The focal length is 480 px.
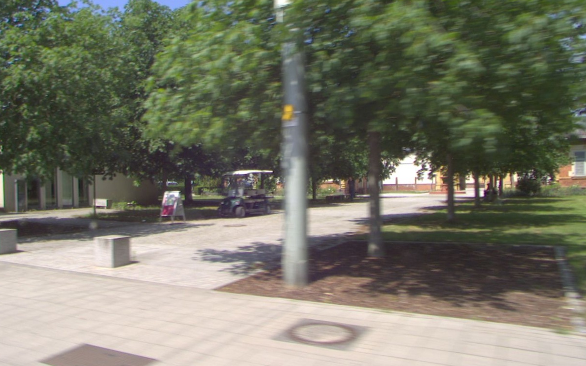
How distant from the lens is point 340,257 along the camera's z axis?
8940mm

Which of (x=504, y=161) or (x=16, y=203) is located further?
(x=16, y=203)

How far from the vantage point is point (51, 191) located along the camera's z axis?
76.8ft

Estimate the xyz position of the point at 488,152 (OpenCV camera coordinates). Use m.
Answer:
(2.25, -0.34, 5.85)

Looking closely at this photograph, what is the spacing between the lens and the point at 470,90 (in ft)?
17.9

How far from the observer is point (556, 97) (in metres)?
5.60

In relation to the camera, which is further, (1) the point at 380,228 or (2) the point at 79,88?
(2) the point at 79,88

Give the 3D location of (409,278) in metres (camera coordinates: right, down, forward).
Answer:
(1.62, 1.31, 6.94)

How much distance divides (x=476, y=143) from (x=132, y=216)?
1681 centimetres

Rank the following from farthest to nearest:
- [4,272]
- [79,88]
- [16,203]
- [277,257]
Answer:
[16,203] → [79,88] → [277,257] → [4,272]

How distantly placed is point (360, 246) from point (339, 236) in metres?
1.87

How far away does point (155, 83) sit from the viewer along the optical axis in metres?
8.04

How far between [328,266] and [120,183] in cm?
2192

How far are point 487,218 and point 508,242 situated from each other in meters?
8.07

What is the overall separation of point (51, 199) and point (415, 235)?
18.9m

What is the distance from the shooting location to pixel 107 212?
2097 centimetres

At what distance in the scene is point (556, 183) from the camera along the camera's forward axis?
148 feet

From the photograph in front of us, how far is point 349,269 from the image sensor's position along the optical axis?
7709 millimetres

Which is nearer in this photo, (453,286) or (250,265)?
(453,286)

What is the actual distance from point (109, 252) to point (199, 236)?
419 centimetres

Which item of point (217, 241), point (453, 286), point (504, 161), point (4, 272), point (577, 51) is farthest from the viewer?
point (217, 241)

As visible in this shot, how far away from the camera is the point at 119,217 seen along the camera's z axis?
61.4ft

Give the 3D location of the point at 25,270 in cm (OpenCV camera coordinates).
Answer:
(-454, 143, 764)
